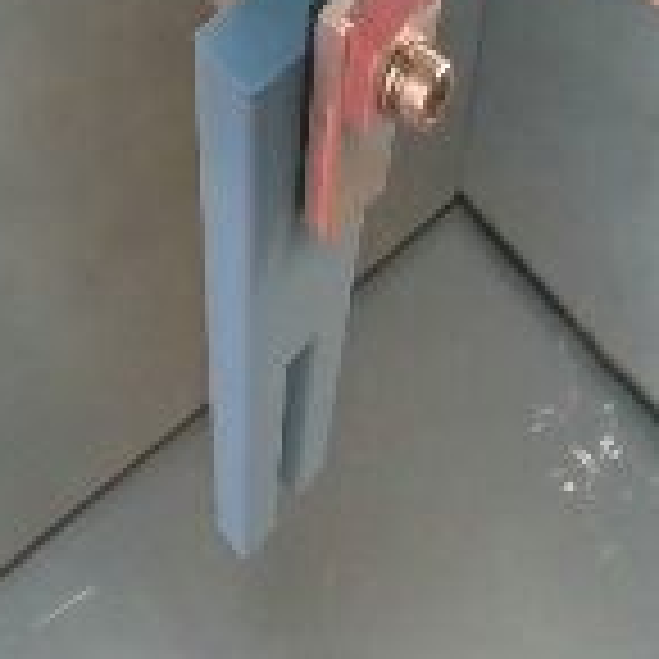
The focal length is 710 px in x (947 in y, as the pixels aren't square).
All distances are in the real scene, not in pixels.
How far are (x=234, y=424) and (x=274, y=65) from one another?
8.7cm

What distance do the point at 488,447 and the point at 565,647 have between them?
7.8 centimetres

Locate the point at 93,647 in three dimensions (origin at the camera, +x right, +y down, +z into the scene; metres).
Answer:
(-0.107, 0.108, 0.315)

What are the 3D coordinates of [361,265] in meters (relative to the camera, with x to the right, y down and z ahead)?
(0.017, -0.027, 0.406)

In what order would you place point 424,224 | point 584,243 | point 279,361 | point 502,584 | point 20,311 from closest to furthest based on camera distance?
point 279,361, point 20,311, point 502,584, point 584,243, point 424,224

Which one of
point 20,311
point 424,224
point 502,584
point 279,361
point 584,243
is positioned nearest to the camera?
point 279,361

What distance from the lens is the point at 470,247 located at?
1.408ft

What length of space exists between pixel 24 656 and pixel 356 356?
0.199 meters

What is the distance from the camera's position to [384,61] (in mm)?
120

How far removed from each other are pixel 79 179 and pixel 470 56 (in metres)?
0.237

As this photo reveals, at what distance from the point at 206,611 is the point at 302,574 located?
0.046 m

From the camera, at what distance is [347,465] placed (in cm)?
36.3

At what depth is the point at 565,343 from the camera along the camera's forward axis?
40.5cm

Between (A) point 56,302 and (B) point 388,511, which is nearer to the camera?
(A) point 56,302

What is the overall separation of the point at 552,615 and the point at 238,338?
0.755ft

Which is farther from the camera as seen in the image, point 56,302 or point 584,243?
point 584,243

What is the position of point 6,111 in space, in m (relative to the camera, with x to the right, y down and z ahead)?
(-0.142, -0.072, 0.299)

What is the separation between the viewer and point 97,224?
0.326 m

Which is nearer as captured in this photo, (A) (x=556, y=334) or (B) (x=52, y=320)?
(B) (x=52, y=320)

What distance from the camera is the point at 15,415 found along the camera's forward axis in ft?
1.035

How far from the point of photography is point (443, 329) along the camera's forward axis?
402mm

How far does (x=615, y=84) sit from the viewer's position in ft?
1.281

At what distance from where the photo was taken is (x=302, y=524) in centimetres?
34.8
